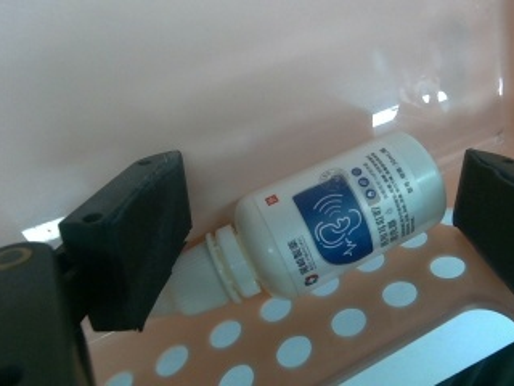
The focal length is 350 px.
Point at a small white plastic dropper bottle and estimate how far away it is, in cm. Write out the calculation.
Pixel: (320, 221)
Opposite edges: (270, 187), (316, 286)
Size in the image = √((316 - 270)² + (286 - 187)²) = 109 px
Actual size ≈ 2.7 cm
Distance from the camera = focal length · actual size / size in the image = 350 · 2.7 / 109 = 8.7 cm
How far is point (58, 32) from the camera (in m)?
0.078
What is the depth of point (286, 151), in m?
0.106
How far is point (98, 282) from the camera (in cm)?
6.1
